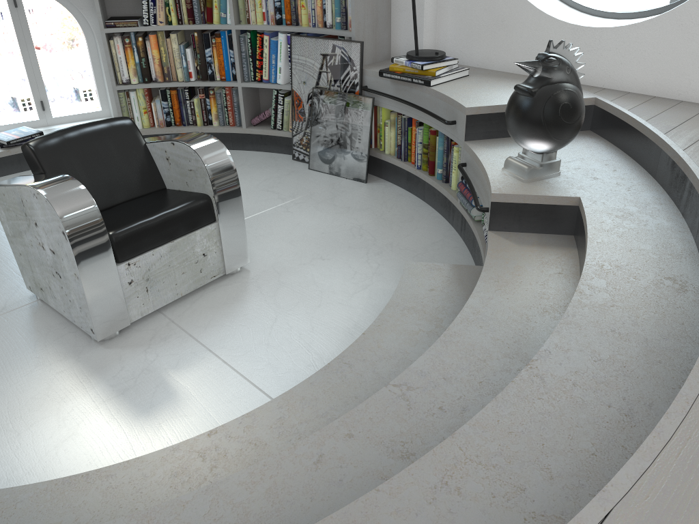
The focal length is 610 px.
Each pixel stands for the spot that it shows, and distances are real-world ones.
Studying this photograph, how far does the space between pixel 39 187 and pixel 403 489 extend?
1.81 metres

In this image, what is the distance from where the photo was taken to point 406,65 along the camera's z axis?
11.4 ft

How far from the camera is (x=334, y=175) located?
4.09 metres

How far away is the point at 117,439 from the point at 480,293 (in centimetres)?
134

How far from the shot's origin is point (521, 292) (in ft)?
7.00

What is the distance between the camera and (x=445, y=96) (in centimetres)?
320

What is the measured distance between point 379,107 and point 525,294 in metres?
2.10

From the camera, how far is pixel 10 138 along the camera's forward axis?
4231mm

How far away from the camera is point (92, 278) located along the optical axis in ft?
7.72

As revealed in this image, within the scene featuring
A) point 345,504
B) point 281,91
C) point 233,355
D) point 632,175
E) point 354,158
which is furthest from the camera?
point 281,91

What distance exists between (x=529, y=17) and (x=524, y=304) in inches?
80.2

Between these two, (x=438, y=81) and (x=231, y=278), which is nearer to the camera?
(x=231, y=278)

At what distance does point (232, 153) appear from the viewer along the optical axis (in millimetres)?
4538

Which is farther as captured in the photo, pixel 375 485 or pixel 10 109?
pixel 10 109

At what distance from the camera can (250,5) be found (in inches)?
162

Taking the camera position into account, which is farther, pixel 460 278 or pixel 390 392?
pixel 460 278

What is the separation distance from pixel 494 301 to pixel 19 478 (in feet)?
5.37

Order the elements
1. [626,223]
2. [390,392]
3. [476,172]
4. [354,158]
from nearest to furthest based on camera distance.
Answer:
[390,392], [626,223], [476,172], [354,158]

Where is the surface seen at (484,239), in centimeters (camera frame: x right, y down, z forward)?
(64, -2, 286)

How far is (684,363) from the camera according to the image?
1.52 meters

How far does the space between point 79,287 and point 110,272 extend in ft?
0.41

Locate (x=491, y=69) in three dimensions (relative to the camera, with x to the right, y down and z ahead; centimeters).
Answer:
(86, -106, 368)

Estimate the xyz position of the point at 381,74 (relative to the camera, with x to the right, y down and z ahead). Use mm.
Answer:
(191, -1000, 3562)
